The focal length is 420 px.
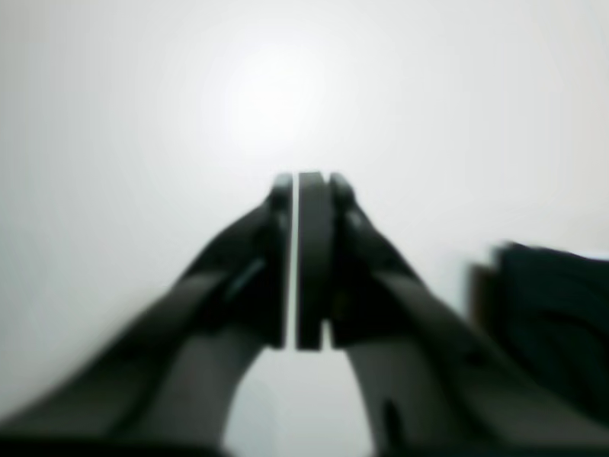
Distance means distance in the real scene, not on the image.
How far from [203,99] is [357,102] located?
82 mm

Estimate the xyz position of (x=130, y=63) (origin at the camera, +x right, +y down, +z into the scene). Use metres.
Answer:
(-0.079, -0.075, 0.187)

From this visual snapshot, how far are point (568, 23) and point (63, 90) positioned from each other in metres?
0.325

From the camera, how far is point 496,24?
0.267 metres

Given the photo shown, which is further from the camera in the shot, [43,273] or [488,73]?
[488,73]

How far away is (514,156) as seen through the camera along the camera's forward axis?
259 millimetres

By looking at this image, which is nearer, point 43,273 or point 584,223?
point 43,273

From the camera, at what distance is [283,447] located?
0.628 feet

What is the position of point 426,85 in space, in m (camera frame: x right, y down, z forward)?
(0.071, -0.084, 0.241)

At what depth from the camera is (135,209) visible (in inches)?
7.07

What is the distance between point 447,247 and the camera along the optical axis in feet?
0.764

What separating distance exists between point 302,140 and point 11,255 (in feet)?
0.447

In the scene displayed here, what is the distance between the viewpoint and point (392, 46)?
23.6 centimetres

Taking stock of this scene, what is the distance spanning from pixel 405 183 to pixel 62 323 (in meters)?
0.177

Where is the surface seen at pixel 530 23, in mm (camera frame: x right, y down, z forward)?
(153, -139, 278)

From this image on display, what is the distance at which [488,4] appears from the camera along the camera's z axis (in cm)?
26.6

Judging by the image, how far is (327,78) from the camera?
219 millimetres

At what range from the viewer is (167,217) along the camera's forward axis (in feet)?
0.603

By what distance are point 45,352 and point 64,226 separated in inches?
1.98

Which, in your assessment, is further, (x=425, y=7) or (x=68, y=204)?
(x=425, y=7)

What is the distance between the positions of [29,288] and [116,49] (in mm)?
110
